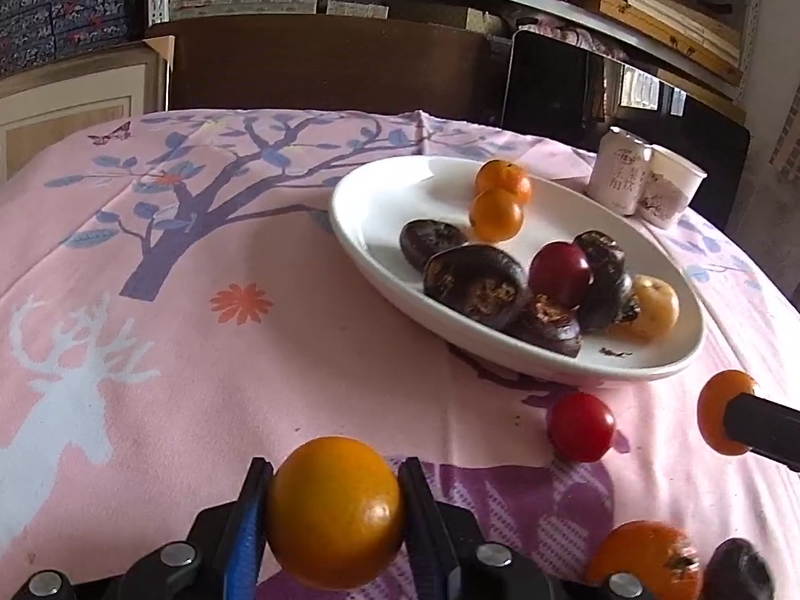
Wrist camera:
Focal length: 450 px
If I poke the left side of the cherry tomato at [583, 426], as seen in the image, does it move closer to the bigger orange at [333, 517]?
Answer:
No
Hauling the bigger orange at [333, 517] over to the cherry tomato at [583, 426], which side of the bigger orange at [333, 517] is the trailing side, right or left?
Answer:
Left
